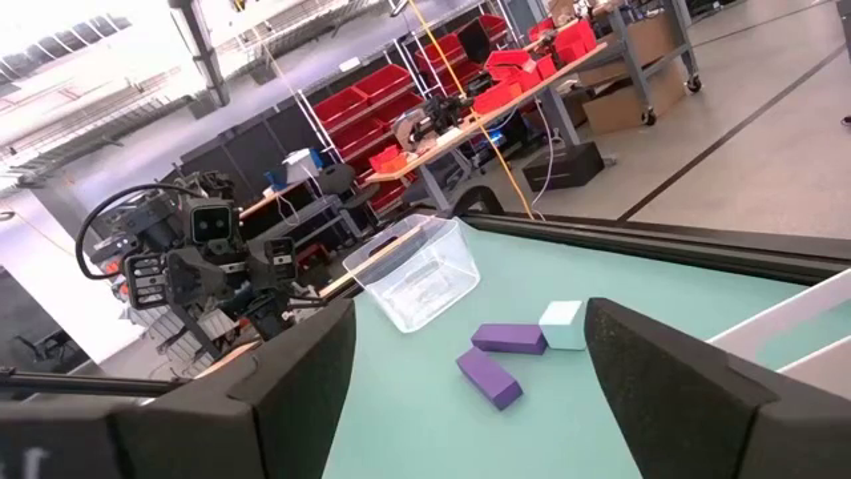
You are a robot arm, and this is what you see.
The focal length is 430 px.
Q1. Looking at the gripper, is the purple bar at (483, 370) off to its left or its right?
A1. right

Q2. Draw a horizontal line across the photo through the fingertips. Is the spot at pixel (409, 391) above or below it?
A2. Below

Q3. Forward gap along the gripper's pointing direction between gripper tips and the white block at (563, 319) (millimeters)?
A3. 205

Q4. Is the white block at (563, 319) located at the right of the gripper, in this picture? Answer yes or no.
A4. Yes

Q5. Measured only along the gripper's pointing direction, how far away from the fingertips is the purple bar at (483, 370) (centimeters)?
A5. 21.0

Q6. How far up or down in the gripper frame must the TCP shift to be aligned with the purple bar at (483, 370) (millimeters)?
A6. down: 176

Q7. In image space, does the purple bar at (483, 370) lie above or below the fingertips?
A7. Below

